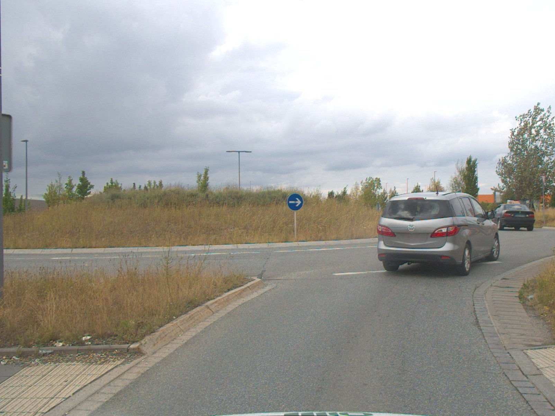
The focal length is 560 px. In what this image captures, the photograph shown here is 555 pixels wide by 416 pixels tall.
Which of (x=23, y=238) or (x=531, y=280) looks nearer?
(x=531, y=280)

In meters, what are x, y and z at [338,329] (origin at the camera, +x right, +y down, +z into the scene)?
(0.74, 1.39, 6.72)

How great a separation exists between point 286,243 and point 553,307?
11.8 m

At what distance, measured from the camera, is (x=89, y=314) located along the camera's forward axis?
6519 millimetres

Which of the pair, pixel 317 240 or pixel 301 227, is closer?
pixel 317 240

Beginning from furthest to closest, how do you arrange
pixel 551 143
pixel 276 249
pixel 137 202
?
pixel 137 202, pixel 276 249, pixel 551 143

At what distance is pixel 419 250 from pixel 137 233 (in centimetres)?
1266

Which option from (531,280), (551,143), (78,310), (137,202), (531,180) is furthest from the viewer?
(531,180)

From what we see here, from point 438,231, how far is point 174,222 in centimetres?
1356

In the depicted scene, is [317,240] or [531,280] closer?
[531,280]

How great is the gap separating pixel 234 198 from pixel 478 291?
16.9 m

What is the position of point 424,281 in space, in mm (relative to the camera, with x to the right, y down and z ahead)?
(2664, 1279, 10091)

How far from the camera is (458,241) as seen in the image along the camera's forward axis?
1042cm

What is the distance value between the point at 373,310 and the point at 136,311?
3.18 metres

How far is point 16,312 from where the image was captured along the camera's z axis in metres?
6.59

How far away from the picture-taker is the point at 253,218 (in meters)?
22.4

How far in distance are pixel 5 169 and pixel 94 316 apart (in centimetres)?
362

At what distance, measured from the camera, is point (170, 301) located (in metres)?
7.29

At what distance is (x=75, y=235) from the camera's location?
2070cm

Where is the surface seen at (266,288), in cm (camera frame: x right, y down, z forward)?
(-19, 132, 960)

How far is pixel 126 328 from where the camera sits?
6.22 m

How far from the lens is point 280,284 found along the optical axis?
1005 centimetres

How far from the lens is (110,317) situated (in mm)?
6299
